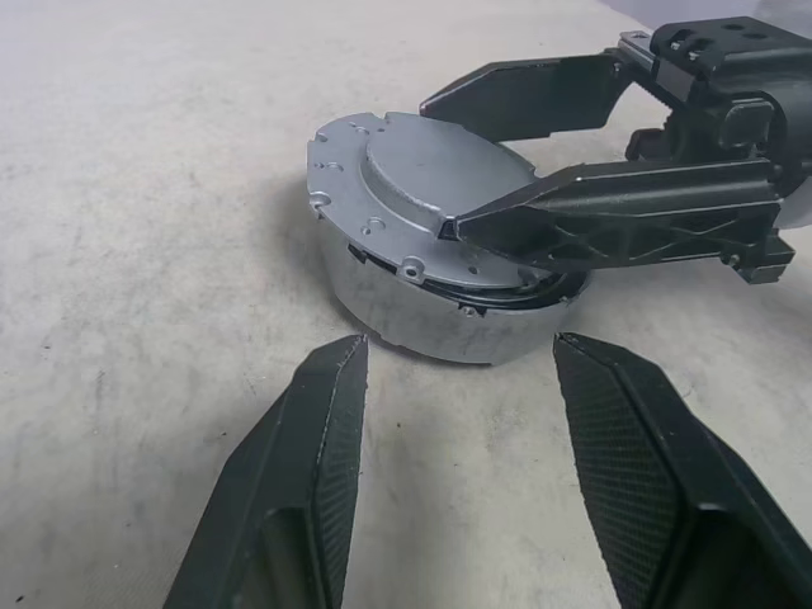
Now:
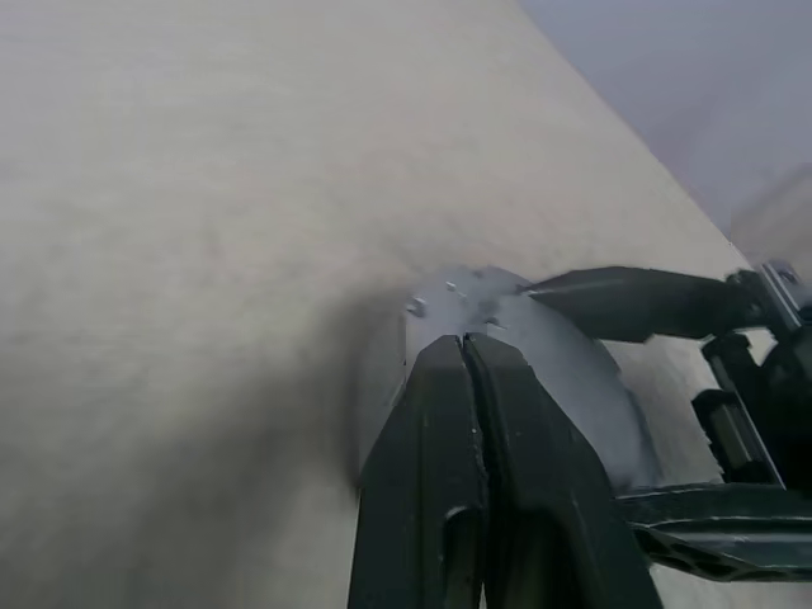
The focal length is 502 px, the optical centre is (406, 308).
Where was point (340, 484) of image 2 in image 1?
[329, 315]
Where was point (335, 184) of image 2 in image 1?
[288, 122]
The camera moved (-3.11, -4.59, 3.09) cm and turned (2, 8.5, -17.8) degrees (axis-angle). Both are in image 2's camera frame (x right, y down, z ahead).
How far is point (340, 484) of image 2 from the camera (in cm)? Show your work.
Match in image 1: (329, 315)
Lens distortion: small
With the camera's turn undone = (329, 315) rotated by (-2, -8.5, 17.8) degrees = (250, 296)
Parallax in y = 296 - 484 = -188 px
Pixels from centre = 296 - 308 = -12 px
Depth = (focal length * move down - pixels from centre * move ahead) / parallax = (502 * (-4.59) - (-12) * 3.09) / (-188) = (-2304.18 - (-37.08)) / (-188) = -2267.1 / (-188) = 12.1 cm
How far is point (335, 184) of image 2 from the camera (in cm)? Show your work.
Match in image 1: (288, 122)
Lens distortion: small
With the camera's turn undone = (288, 122) rotated by (-2, -8.5, 17.8) degrees = (272, 96)
Parallax in y = 96 - 184 = -88 px
Pixels from centre = 96 - 308 = -212 px
Depth = (focal length * move down - pixels from centre * move ahead) / parallax = (502 * (-4.59) - (-212) * 3.09) / (-88) = (-2304.18 - (-655.08)) / (-88) = -1649.1 / (-88) = 18.7 cm
